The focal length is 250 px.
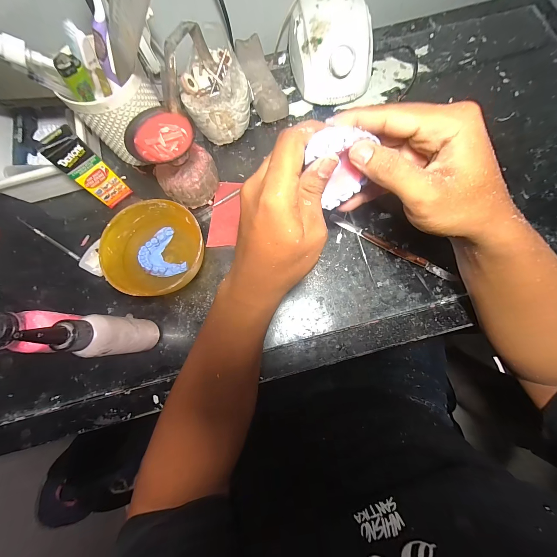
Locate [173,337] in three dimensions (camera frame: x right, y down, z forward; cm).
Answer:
(-13.1, 7.3, 31.6)

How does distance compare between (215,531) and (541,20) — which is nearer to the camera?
(215,531)

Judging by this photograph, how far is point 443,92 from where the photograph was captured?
38.0 centimetres

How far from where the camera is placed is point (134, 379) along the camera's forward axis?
307 mm

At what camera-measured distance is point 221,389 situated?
0.743 ft

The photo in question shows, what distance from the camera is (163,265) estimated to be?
0.31 meters

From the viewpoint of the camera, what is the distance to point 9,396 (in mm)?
299

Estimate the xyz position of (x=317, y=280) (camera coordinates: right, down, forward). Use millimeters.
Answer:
(50, 3, 326)

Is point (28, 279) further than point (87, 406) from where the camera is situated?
Yes

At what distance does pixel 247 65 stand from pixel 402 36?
0.847 ft

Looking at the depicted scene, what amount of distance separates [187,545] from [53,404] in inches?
8.86

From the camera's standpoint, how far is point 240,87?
32.1 centimetres

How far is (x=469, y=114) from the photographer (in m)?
0.17

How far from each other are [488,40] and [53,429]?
822mm

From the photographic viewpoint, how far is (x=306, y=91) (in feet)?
1.22

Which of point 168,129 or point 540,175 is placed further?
point 540,175

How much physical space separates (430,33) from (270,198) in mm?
484

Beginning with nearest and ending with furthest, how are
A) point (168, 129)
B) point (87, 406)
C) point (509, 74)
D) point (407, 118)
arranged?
point (407, 118)
point (168, 129)
point (87, 406)
point (509, 74)

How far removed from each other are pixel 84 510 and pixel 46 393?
1.956 feet

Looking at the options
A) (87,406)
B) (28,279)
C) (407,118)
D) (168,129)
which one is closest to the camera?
(407,118)

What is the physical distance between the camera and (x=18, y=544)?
2.138 feet

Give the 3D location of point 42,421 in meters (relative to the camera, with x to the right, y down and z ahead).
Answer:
(-0.280, 0.170, 0.301)

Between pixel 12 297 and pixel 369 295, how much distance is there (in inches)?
18.24
